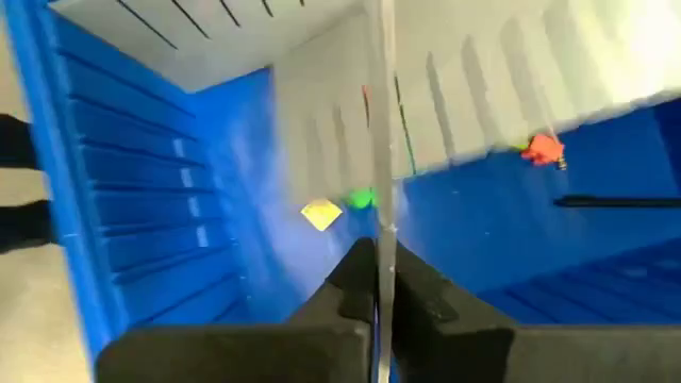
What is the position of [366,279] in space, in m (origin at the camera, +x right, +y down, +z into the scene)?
(0.004, 0.019, 0.075)

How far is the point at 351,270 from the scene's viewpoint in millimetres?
80

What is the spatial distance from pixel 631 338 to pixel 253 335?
0.038 m

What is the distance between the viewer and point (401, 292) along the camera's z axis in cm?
7.6

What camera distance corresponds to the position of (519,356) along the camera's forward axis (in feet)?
0.116

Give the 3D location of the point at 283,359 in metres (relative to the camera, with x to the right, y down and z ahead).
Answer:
(-0.007, 0.017, 0.035)

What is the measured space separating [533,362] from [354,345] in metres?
0.019

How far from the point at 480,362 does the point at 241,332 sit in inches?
1.14

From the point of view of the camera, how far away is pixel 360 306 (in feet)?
0.207

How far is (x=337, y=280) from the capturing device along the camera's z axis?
75 millimetres

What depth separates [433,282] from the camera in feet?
0.241

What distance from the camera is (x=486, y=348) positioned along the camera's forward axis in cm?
4.1

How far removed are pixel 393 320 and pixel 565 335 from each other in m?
0.052

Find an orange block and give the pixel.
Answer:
(545, 149)

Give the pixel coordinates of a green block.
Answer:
(362, 199)

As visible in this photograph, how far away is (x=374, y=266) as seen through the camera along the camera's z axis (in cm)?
8.3

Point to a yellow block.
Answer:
[320, 216]
